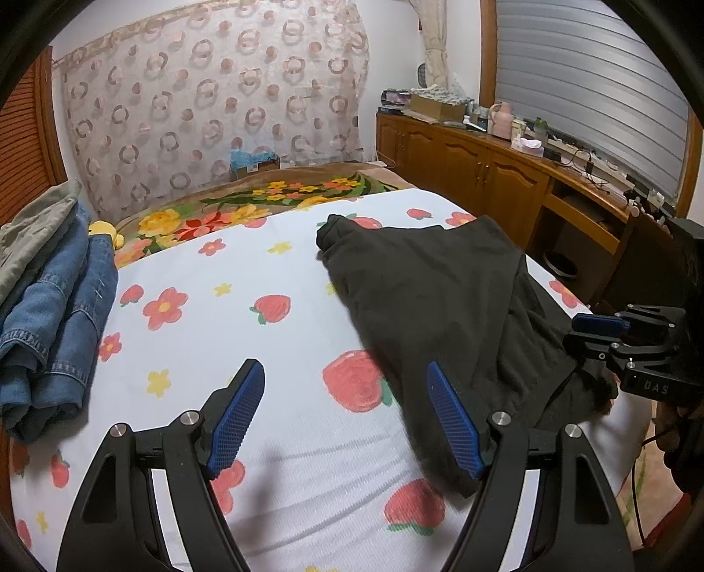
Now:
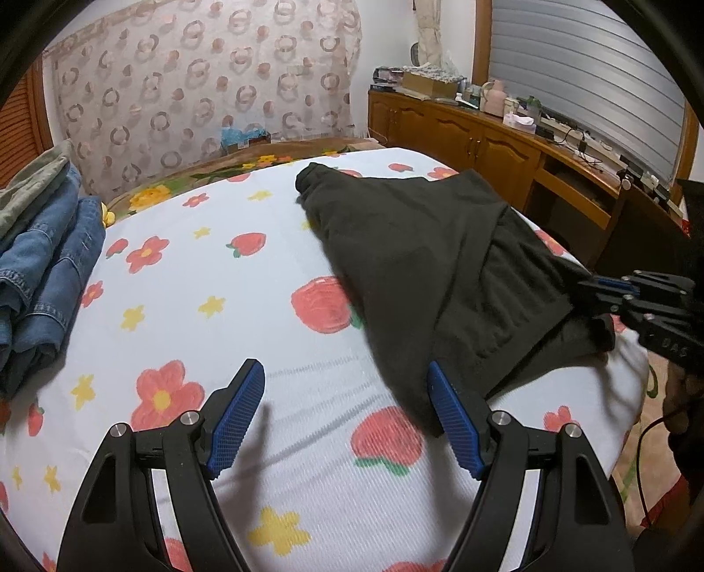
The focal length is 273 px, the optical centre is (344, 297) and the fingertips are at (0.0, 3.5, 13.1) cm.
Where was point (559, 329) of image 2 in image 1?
[563, 388]
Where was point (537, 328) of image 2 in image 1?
[545, 391]
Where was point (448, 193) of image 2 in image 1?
[467, 246]
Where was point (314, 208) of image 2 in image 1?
[341, 274]
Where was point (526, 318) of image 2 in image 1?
[537, 382]
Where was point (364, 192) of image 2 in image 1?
[387, 252]
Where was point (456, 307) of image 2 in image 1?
[479, 381]
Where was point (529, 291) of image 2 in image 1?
[538, 356]
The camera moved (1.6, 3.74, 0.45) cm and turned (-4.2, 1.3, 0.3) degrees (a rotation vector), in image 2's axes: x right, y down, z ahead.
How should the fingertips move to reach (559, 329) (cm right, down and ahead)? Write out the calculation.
In image 1: (563, 388)
Lens distortion: too large to triangulate
Depth by eye ~ 14.8 cm
Right of the camera ~ 15.3 cm
Down from the camera ~ 2.3 cm
Offset = (right, down, depth) - fingertips = (15.3, 2.3, 14.8) - (0.0, 3.5, 13.1) = (15.3, -1.2, 1.7) cm
Between the fingers? no
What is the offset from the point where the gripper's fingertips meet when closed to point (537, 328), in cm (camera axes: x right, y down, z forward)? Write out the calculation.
In image 1: (545, 391)
Lens distortion: too large to triangulate
Depth by eye ~ 14.3 cm
Right of the camera ~ 12.4 cm
Down from the camera ~ 2.0 cm
Offset = (right, down, depth) - fingertips = (12.4, 2.0, 14.3) - (0.0, 3.5, 13.1) = (12.4, -1.5, 1.2) cm
Between the fingers? no
